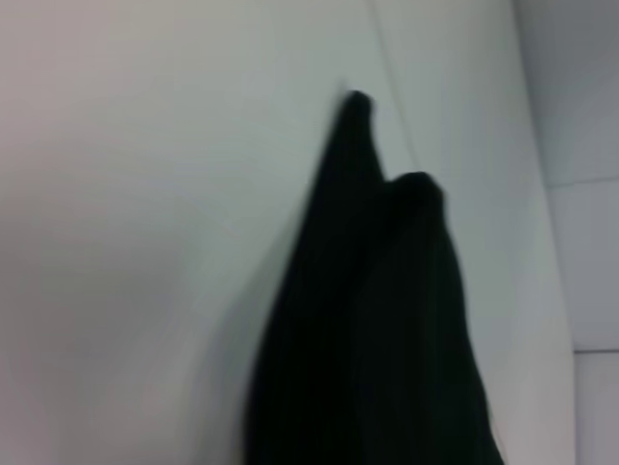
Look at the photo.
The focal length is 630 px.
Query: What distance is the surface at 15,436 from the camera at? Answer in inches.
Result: 4.8 inches.
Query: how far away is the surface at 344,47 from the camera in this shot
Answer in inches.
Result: 11.7 inches.
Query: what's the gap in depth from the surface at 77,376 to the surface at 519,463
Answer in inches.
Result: 18.3 inches.
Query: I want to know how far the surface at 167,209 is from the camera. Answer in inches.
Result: 6.7 inches.
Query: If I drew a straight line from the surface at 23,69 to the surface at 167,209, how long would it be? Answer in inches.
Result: 2.0 inches.
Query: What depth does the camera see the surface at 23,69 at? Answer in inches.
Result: 5.1 inches.
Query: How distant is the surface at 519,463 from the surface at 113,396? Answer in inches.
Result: 21.4 inches.
